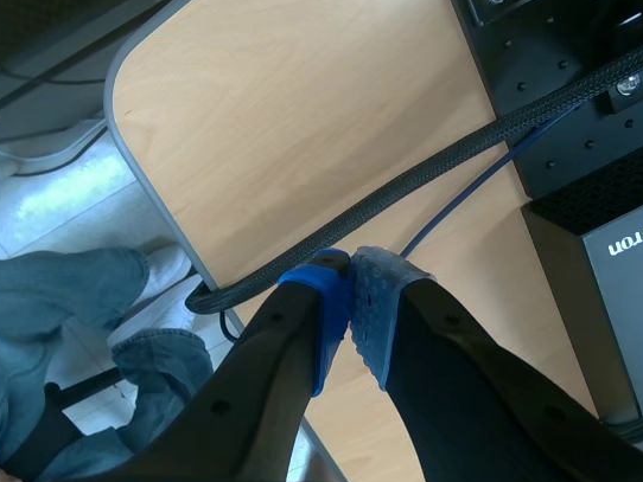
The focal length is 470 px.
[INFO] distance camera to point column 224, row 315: 38cm
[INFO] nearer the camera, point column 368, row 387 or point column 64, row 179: point column 368, row 387
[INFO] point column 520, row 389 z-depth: 7cm
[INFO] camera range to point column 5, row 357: 65cm
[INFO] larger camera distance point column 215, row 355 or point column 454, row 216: point column 215, row 355
